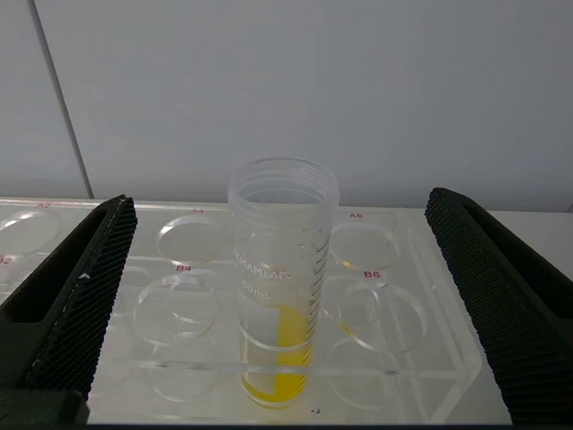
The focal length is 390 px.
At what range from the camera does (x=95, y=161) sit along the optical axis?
0.287 meters

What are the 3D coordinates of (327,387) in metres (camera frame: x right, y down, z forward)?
(0.019, 0.080, 0.181)

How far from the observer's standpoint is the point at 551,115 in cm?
28.9

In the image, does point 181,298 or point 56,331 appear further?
point 181,298

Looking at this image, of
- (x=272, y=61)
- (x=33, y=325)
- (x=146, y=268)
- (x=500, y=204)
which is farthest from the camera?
(x=500, y=204)

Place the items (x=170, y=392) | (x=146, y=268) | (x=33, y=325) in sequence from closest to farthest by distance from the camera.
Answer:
1. (x=33, y=325)
2. (x=170, y=392)
3. (x=146, y=268)

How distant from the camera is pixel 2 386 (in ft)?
0.191

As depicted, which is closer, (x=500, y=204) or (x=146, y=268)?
(x=146, y=268)

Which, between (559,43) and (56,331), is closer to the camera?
(56,331)

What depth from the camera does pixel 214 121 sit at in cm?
27.3

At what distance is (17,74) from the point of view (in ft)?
0.797

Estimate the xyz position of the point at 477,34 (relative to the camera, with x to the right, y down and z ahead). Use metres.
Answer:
(0.117, -0.111, 0.251)

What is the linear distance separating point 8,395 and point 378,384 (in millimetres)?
163

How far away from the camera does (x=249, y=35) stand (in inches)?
9.47

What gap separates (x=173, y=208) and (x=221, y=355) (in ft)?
0.457

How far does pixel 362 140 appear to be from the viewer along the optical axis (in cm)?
29.1

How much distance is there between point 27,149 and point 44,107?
4.1 centimetres

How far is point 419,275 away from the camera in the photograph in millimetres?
249

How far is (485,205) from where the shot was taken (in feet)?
1.100

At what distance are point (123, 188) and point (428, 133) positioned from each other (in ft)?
0.777

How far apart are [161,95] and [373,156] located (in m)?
0.160

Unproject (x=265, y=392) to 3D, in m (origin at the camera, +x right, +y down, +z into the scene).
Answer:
(-0.008, 0.066, 0.144)

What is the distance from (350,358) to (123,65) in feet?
0.731
